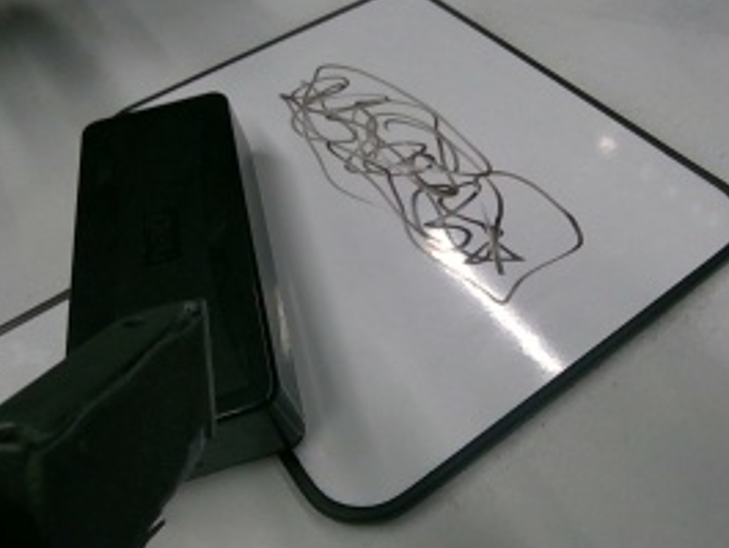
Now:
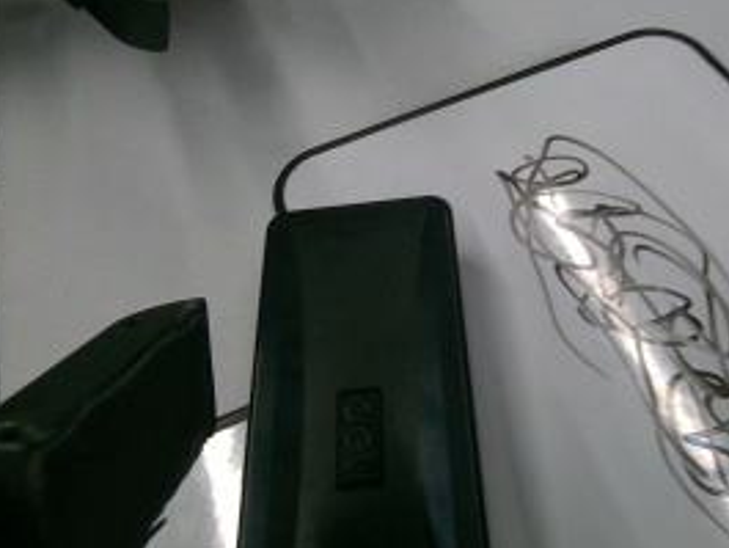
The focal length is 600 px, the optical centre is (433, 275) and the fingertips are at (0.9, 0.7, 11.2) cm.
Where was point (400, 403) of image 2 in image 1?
[190, 212]
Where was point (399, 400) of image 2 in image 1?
[189, 211]
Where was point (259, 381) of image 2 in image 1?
[83, 215]
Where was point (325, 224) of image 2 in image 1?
[130, 121]
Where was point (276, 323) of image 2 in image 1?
[94, 181]
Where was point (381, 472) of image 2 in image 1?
[178, 251]
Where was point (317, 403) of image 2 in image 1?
[128, 221]
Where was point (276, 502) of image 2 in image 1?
[99, 281]
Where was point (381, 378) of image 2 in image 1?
[175, 201]
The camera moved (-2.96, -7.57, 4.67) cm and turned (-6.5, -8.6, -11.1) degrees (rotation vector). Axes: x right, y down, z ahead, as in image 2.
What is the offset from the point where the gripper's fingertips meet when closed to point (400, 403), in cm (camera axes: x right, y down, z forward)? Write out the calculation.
Same point in image 1: (190, 212)
Lens distortion: small
Without the rotation = (190, 212) rotated by (6.5, 8.6, 11.1) degrees = (307, 111)
Disparity in y = 111 - 403 = -292 px
Pixels from centre = 111 - 275 = -164 px
Depth = (focal length * move down - pixels from centre * move ahead) / disparity = (600 * (-7.57) - (-164) * 4.67) / (-292) = (-4542 - (-765.88)) / (-292) = -3776.12 / (-292) = 12.9 cm
Right of the camera = (x - centre x) * depth / focal length = (400 - 433) * 12.9 / 600 = -0.7 cm
Down from the camera = (y - centre y) * depth / focal length = (403 - 275) * 12.9 / 600 = 2.8 cm
From the fingertips = (right, down, depth) - fingertips = (-0.7, 2.8, 12.9) - (0.9, 0.7, 11.2) = (-1.6, 2.1, 1.7) cm
Would closing now pinch that exact spot? no
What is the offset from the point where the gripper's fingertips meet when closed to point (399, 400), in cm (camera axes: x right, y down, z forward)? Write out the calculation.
Same point in image 1: (189, 211)
Lens distortion: small
Without the rotation = (189, 211) rotated by (6.5, 8.6, 11.1) degrees = (307, 109)
Disparity in y = 109 - 400 = -291 px
Pixels from centre = 109 - 275 = -166 px
Depth = (focal length * move down - pixels from centre * move ahead) / disparity = (600 * (-7.57) - (-166) * 4.67) / (-291) = (-4542 - (-775.22)) / (-291) = -3766.78 / (-291) = 12.9 cm
Right of the camera = (x - centre x) * depth / focal length = (399 - 433) * 12.9 / 600 = -0.7 cm
Down from the camera = (y - centre y) * depth / focal length = (400 - 275) * 12.9 / 600 = 2.7 cm
From the fingertips = (right, down, depth) - fingertips = (-0.7, 2.7, 12.9) - (0.9, 0.7, 11.2) = (-1.6, 2.0, 1.7) cm
Would closing now pinch that exact spot? no
